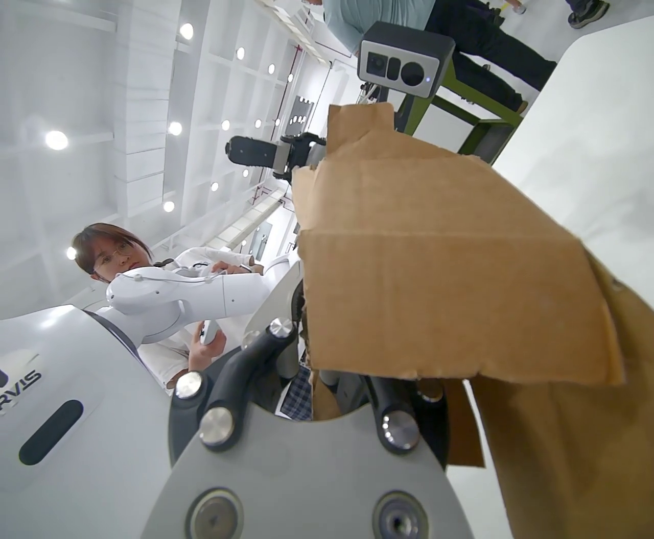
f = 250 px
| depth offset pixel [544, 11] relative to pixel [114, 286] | 0.97m |
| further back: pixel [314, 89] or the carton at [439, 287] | pixel [314, 89] |
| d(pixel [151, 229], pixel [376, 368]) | 5.37m |
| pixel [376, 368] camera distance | 0.06m |
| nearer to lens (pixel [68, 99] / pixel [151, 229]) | pixel [68, 99] |
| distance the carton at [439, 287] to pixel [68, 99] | 4.53m |
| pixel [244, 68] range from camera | 4.70m |
